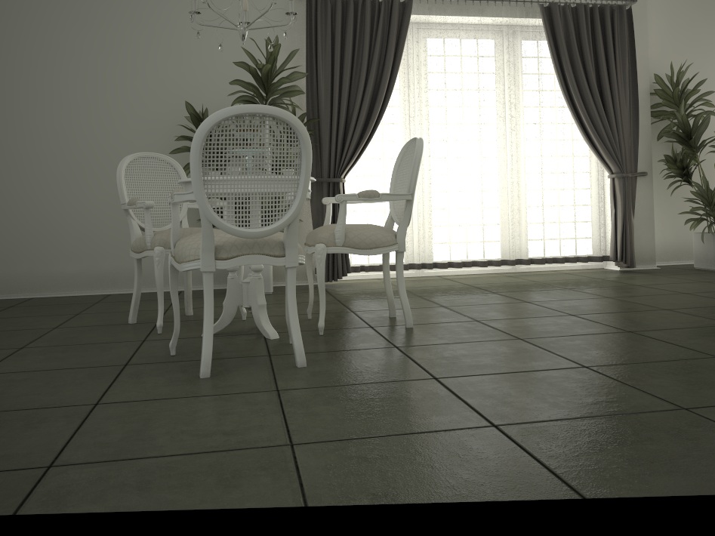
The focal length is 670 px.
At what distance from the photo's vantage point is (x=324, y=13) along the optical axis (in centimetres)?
575

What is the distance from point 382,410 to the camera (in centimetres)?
216

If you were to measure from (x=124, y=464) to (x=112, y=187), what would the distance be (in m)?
4.43

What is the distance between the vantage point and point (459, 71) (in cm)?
614

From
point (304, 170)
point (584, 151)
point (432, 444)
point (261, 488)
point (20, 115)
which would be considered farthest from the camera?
point (584, 151)

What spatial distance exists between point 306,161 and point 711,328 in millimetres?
2229

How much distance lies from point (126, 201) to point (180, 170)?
46 centimetres

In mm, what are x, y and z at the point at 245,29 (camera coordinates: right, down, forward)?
(-610, -1287, 3509)

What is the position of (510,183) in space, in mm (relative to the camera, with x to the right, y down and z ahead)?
(1454, -801, 6297)

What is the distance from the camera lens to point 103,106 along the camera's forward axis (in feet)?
18.6

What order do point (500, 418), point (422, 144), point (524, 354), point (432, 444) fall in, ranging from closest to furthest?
point (432, 444) < point (500, 418) < point (524, 354) < point (422, 144)

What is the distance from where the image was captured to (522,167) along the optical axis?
6362 mm

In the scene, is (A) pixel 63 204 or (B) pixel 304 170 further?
(A) pixel 63 204

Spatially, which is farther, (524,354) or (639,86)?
(639,86)

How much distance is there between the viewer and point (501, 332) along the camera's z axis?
3448 millimetres

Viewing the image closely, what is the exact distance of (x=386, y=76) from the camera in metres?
5.82

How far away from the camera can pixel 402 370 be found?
269cm

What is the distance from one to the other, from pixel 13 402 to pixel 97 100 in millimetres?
3927

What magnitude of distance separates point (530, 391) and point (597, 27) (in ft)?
16.4

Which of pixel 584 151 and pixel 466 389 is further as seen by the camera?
pixel 584 151

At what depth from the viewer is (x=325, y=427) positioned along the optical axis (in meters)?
2.01

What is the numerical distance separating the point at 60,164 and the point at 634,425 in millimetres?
5153

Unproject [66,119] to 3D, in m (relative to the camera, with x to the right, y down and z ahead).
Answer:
(-2.49, -1.27, 5.63)
